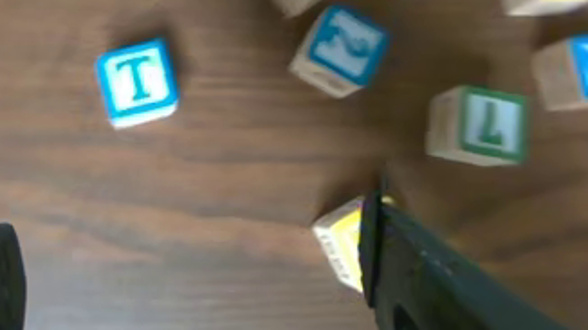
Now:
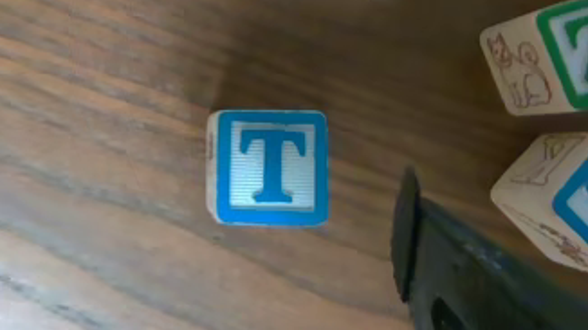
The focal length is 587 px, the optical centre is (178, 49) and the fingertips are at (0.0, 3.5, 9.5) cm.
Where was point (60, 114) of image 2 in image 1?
[8, 97]
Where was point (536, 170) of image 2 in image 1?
[304, 43]
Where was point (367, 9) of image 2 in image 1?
out of view
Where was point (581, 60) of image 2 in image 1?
out of view
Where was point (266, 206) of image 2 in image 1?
[139, 104]
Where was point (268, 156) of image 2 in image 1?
[133, 73]
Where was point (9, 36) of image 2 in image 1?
out of view
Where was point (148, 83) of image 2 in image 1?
[59, 61]
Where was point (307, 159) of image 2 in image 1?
[157, 68]
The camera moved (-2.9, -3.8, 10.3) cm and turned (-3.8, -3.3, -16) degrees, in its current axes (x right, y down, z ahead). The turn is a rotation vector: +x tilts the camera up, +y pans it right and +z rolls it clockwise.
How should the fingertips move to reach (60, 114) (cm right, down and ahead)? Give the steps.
Match in image 1: (8, 97)
Lens distortion: small
Corrected for the turn = (8, 97) rotated by (3.8, 3.3, 16) degrees = (43, 15)
Parallax in y = 15 - 114 = -99 px
Pixels from centre = 15 - 49 = -34 px
Depth = (focal length × move down - pixels from centre × move ahead) / parallax = (587 × (-3.8) - (-34) × 10.3) / (-99) = (-2230.6 - (-350.2)) / (-99) = -1880.4 / (-99) = 19.0 cm
Right of the camera = (x - centre x) × depth / focal length = (60 - 178) × 19.0 / 587 = -3.8 cm
Down from the camera = (y - centre y) × depth / focal length = (114 - 49) × 19.0 / 587 = 2.1 cm
From the fingertips = (right, down, depth) - fingertips = (-3.8, 2.1, 19.0) - (0.0, 3.5, 9.5) = (-3.8, -1.4, 9.5) cm
Would the fingertips close on that exact spot? no
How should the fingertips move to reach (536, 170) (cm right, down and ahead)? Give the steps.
Match in image 1: (304, 43)
Lens distortion: small
Corrected for the turn = (304, 43) rotated by (3.8, 3.3, 16) degrees = (342, 44)
Parallax in x = 342 - 536 = -194 px
Pixels from centre = 342 - 178 = 164 px
Depth = (focal length × move right - pixels from centre × move ahead) / parallax = (587 × (-2.9) - 164 × 10.3) / (-194) = (-1702.3 - 1689.2) / (-194) = -3391.5 / (-194) = 17.5 cm
Right of the camera = (x - centre x) × depth / focal length = (536 - 178) × 17.5 / 587 = 10.7 cm
Down from the camera = (y - centre y) × depth / focal length = (170 - 49) × 17.5 / 587 = 3.6 cm
From the fingertips = (right, down, depth) - fingertips = (10.7, 3.6, 17.5) - (0.0, 3.5, 9.5) = (10.7, 0.1, 8.0) cm
Would the fingertips close on that exact spot? no
